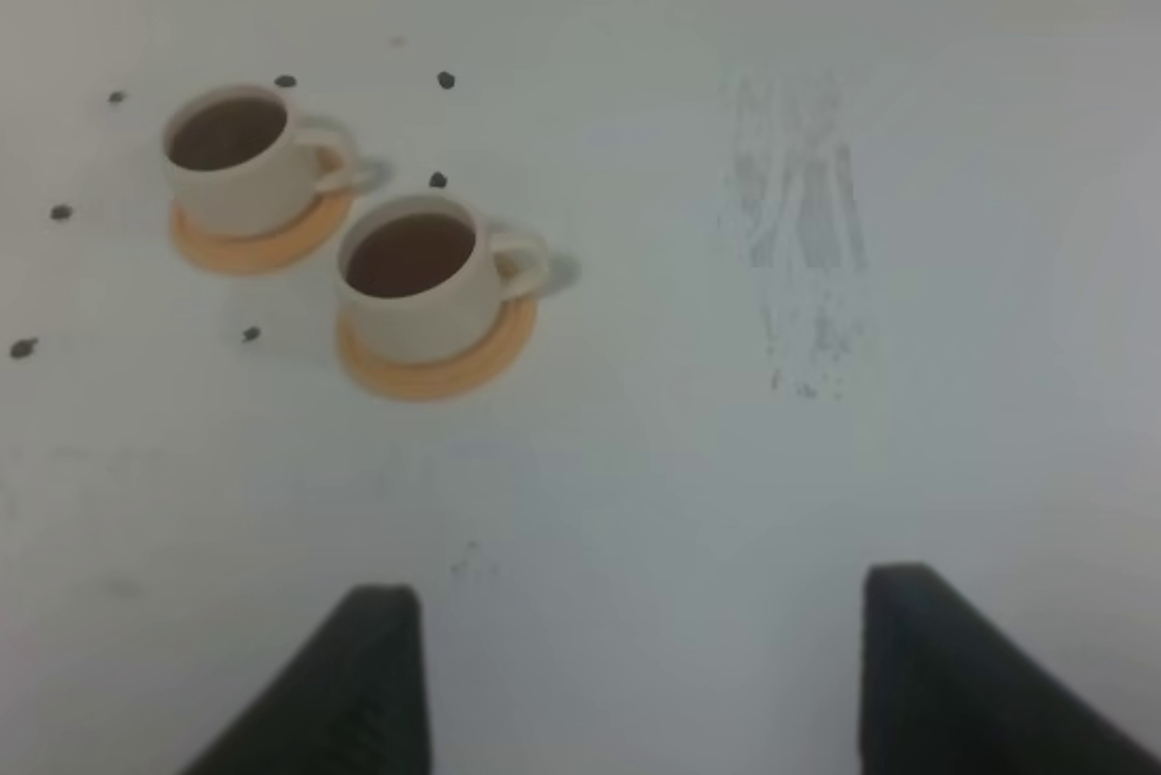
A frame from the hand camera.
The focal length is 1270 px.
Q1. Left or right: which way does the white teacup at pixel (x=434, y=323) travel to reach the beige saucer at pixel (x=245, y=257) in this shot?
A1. Left

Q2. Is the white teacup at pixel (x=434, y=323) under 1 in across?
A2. No

